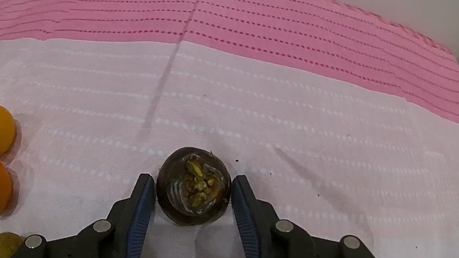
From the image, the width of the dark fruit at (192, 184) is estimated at 4 centimeters.
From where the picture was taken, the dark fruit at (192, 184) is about 11 centimeters away.
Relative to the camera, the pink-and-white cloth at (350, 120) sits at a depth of 17 centimeters.
